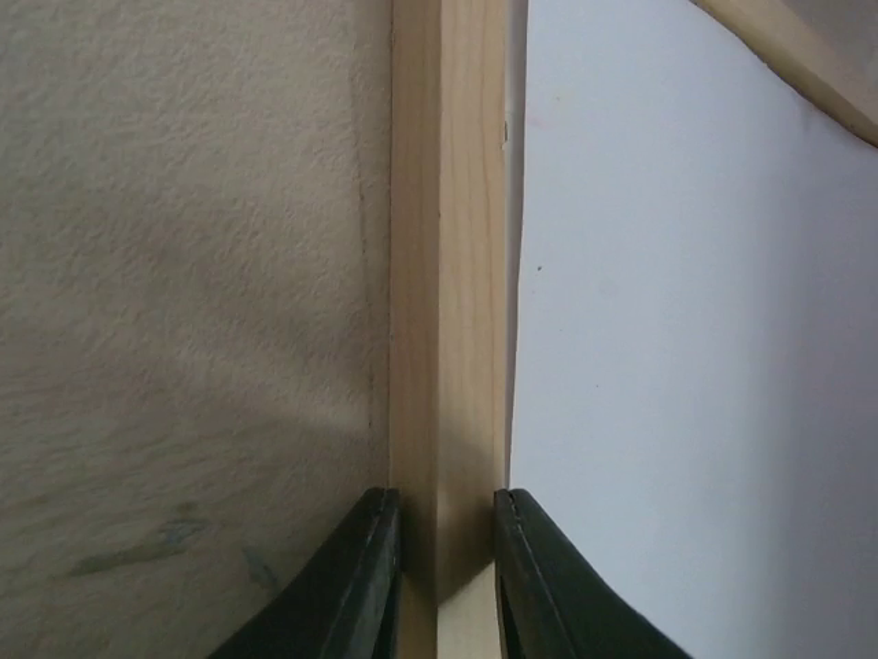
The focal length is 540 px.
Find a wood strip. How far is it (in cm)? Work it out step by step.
Position in the image: (449, 41)
Opposite edges: (391, 329), (505, 329)
Span in the image = 505 - 391 = 114 px
True span ≈ 2.0 cm
Distance = focal length · true span / span in the image = 540 · 2.0 / 114 = 9.5 cm
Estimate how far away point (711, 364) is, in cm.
16.6
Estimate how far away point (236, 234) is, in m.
0.083
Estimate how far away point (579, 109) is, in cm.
12.6
